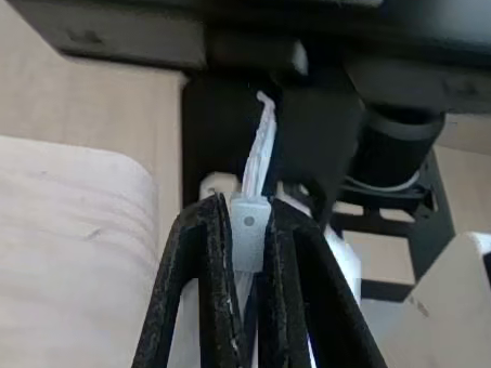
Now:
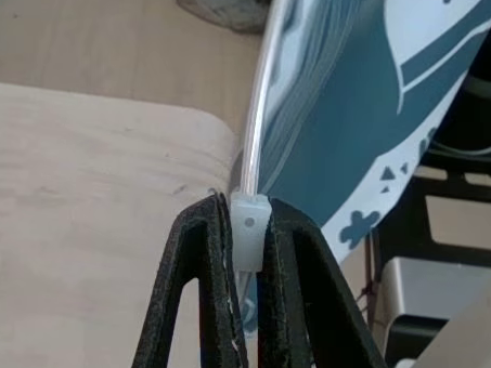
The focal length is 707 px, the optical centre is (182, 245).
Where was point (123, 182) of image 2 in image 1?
[36, 226]
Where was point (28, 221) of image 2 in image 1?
out of view
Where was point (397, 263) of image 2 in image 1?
hidden
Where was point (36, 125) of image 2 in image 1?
out of view
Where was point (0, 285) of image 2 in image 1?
out of view
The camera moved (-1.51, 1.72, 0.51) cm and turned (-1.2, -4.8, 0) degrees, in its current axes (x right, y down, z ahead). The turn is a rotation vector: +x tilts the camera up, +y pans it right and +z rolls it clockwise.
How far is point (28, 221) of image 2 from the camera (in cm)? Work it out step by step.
Match in image 1: out of view, so can't triangulate
Depth ≈ 37.5 cm
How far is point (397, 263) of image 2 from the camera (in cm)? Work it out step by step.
Match in image 1: hidden, so can't triangulate
Depth ≈ 53.0 cm
